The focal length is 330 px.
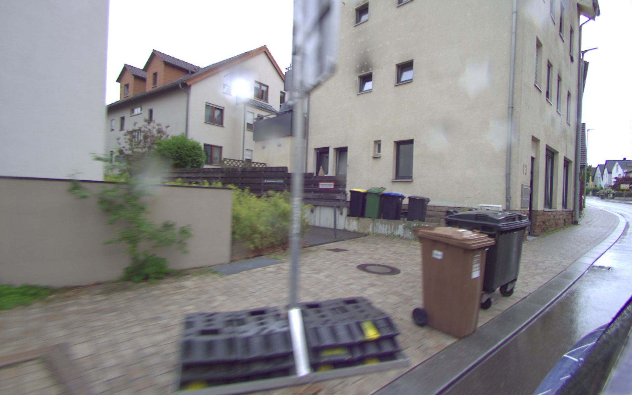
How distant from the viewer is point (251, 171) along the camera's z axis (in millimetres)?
13315

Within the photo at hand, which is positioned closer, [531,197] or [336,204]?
[336,204]

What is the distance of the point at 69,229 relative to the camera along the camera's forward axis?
14.1 feet

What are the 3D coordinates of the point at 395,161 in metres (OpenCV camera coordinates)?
(3.17, -1.16, 12.41)

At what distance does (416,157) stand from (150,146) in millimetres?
14316

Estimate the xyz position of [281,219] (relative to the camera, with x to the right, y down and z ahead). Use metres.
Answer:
(-0.67, 0.55, 7.17)

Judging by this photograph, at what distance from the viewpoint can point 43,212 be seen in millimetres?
4116

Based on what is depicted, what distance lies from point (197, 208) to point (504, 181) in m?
8.66

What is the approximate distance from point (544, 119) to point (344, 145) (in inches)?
282

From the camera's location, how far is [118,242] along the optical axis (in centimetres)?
462

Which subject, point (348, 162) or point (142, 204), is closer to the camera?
point (142, 204)

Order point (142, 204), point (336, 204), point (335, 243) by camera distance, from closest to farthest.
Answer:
point (142, 204), point (335, 243), point (336, 204)

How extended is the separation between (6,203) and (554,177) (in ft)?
54.4

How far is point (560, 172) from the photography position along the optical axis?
43.5ft

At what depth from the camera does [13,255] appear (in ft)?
12.9

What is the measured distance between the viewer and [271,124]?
16288 mm

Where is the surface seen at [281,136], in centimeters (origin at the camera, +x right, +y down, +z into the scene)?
(-144, -265, 1583)

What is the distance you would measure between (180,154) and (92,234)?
1365 centimetres

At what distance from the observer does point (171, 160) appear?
17.2 meters

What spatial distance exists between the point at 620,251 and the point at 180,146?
58.5 feet

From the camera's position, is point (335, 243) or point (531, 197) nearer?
point (335, 243)

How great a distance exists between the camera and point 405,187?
12.0 metres

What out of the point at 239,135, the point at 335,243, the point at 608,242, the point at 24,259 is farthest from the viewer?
the point at 239,135
